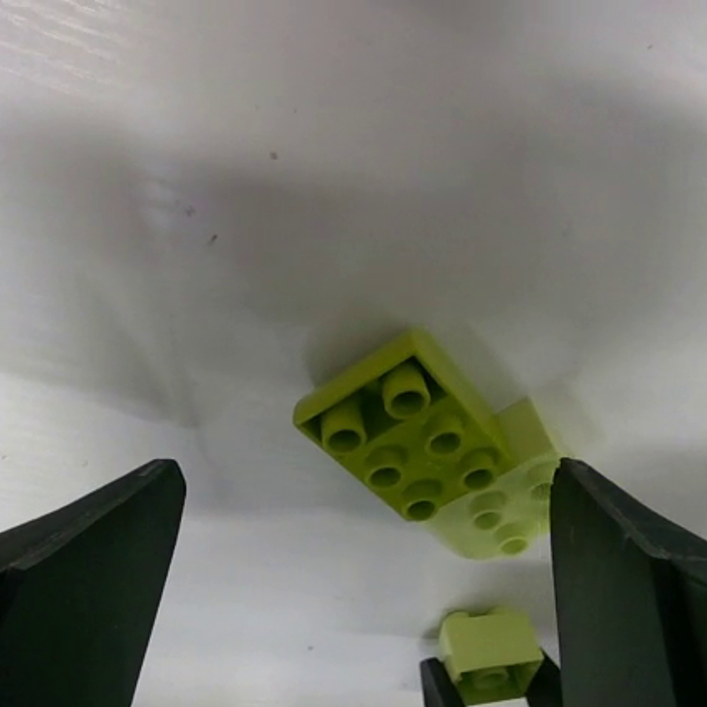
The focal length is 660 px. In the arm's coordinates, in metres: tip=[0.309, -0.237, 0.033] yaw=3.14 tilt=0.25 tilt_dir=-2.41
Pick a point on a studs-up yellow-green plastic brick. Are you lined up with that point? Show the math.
Studs-up yellow-green plastic brick: pixel (403, 420)
Where the gripper would land: (339, 472)
Offset right in the picture ≈ 0.014 m
Offset up in the picture ≈ 0.015 m
Picture right, in the arm's axes = (cos(yaw), sin(yaw)) = (cos(3.14), sin(3.14)) = (-1.000, 0.002)
Picture up, in the arm's axes = (-sin(yaw), cos(yaw)) = (-0.002, -1.000)
Move = offset right × picture right + offset up × picture up = 0.014 × (-1.000, 0.002) + 0.015 × (-0.002, -1.000) = (-0.014, -0.015) m
Goal = tip + move = (0.309, -0.237) + (-0.014, -0.015) = (0.295, -0.252) m
Distance to move = √((-0.014)² + (-0.015)²) = 0.021 m
Lined up (within 0.02 m)? 0.021 ≥ 0.02, so no
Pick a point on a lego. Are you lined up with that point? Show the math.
Lego: pixel (491, 652)
Where the gripper would land: (339, 472)
Offset right in the picture ≈ 0.050 m
Offset up in the picture ≈ -0.103 m
Picture right, in the arm's axes = (cos(yaw), sin(yaw)) = (cos(3.14), sin(3.14)) = (-1.000, 0.002)
Picture up, in the arm's axes = (-sin(yaw), cos(yaw)) = (-0.002, -1.000)
Move = offset right × picture right + offset up × picture up = 0.050 × (-1.000, 0.002) + (-0.103) × (-0.002, -1.000) = (-0.050, 0.103) m
Goal = tip + move = (0.309, -0.237) + (-0.050, 0.103) = (0.259, -0.134) m
Distance to move = √((-0.050)² + 0.103²) = 0.114 m
Lined up (within 0.02 m)? 0.114 ≥ 0.02, so no
